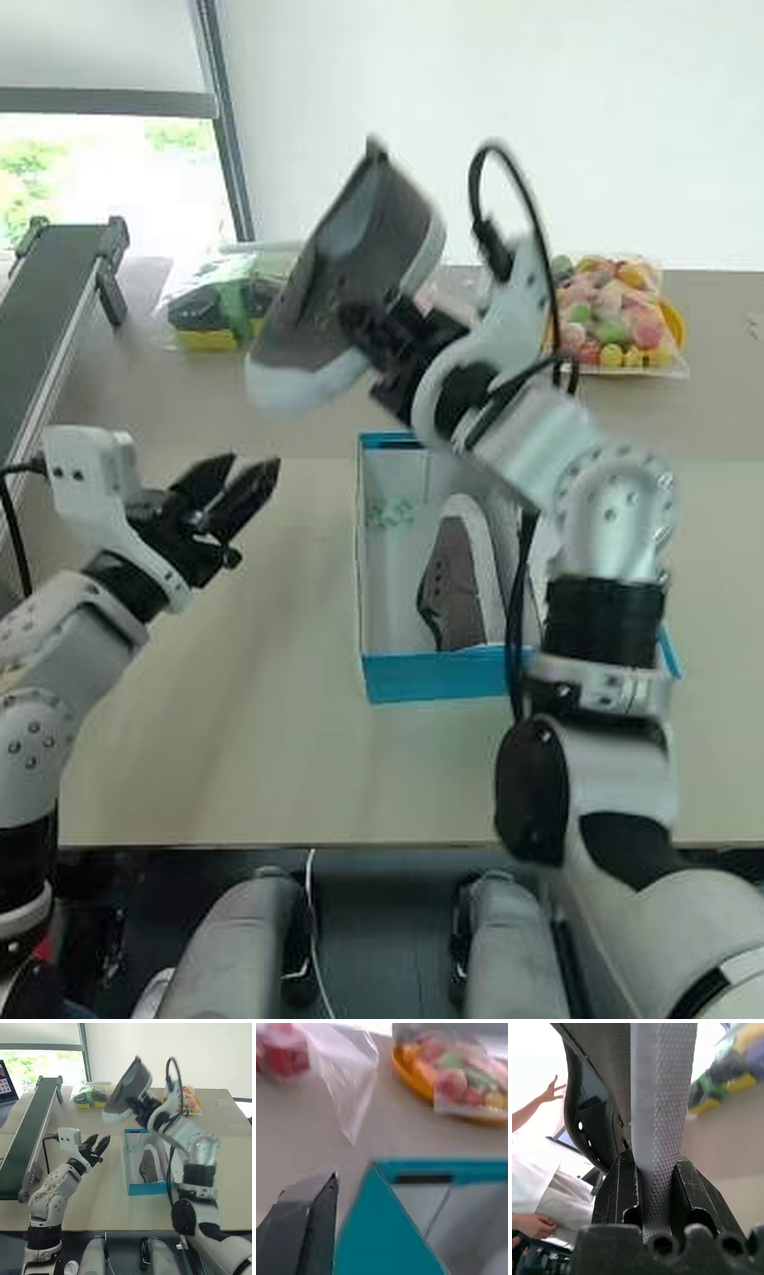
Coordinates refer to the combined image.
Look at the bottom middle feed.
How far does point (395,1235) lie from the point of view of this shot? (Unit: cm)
22.8cm
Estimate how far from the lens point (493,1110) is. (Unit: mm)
573mm
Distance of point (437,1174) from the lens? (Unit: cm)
27.2cm
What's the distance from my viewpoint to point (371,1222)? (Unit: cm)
24.1cm
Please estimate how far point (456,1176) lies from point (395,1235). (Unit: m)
0.071m
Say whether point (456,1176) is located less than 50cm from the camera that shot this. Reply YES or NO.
YES
